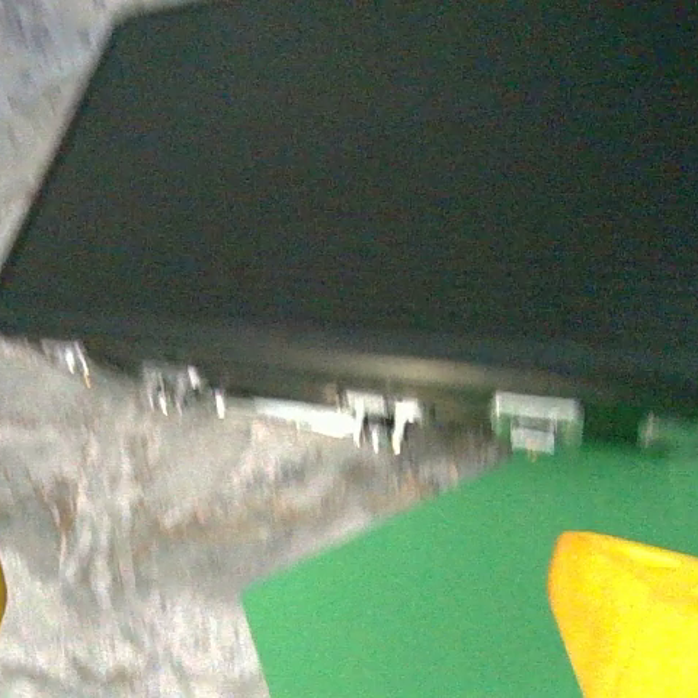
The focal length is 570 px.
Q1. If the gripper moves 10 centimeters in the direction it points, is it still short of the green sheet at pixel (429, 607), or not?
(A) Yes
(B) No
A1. (B)

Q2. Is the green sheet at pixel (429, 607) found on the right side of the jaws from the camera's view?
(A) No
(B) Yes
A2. (B)

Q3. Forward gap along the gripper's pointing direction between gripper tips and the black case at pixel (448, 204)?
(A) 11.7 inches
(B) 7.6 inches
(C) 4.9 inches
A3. (C)

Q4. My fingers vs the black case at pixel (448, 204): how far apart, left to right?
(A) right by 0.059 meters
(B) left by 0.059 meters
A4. (A)

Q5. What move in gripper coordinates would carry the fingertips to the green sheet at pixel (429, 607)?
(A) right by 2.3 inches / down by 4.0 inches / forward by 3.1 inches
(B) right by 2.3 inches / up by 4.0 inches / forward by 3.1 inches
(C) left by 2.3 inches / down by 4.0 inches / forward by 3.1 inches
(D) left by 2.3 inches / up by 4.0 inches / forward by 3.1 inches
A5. (A)

